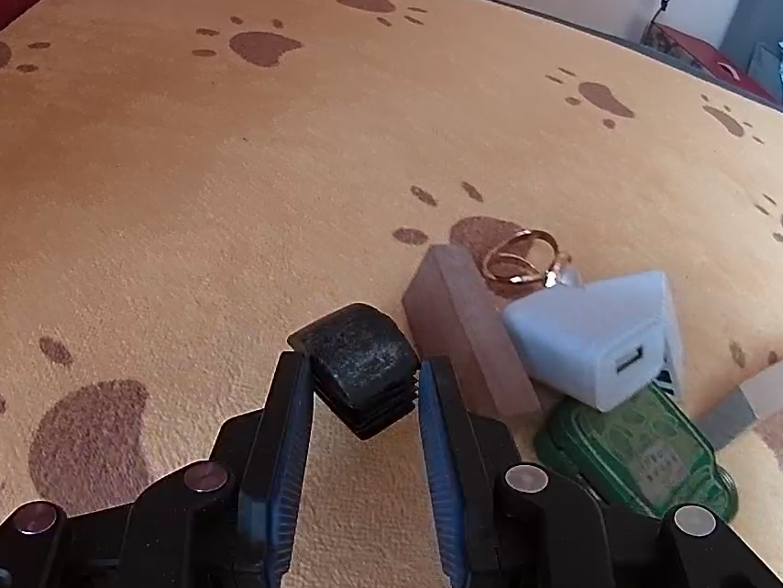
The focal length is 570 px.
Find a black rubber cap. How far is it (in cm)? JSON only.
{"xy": [361, 363], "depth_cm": 12.3}
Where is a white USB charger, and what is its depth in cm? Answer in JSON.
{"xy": [609, 349], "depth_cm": 13.4}
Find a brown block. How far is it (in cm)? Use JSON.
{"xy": [467, 327], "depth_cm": 14.9}
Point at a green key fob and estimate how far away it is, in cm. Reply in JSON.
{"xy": [636, 455], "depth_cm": 13.7}
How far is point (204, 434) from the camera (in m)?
0.139
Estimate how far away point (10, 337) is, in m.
0.143
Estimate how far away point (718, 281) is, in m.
0.233
